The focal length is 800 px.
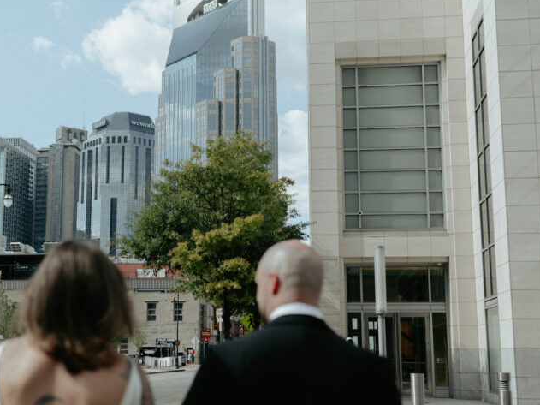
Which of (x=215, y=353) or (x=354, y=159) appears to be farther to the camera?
(x=354, y=159)

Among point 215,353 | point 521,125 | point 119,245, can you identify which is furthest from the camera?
point 119,245

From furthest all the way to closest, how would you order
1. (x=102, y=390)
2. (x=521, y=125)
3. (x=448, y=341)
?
1. (x=448, y=341)
2. (x=521, y=125)
3. (x=102, y=390)

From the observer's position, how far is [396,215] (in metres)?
28.9

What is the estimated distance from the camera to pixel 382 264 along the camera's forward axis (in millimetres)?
13686

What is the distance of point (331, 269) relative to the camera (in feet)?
92.8

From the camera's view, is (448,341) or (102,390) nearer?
(102,390)

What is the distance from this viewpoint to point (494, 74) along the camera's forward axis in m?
24.5

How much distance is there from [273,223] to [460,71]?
9072 millimetres

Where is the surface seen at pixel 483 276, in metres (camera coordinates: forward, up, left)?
(26.76, -2.43, -6.94)

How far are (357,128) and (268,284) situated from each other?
26916 mm

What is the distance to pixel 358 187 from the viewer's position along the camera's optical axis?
95.6 feet

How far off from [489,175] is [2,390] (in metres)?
24.9

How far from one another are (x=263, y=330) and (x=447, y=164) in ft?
87.3

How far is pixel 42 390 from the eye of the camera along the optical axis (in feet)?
7.64

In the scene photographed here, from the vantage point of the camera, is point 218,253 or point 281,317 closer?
point 281,317

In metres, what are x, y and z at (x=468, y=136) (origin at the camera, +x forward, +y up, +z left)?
(28.45, 2.28, -6.86)

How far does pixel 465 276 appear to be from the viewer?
27.8m

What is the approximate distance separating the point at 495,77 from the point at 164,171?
13.0 metres

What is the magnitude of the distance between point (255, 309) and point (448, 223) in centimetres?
1019

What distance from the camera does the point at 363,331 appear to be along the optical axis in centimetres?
2861

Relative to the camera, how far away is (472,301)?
91.0 feet

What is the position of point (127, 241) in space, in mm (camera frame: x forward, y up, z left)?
(31905, -1581, 5730)
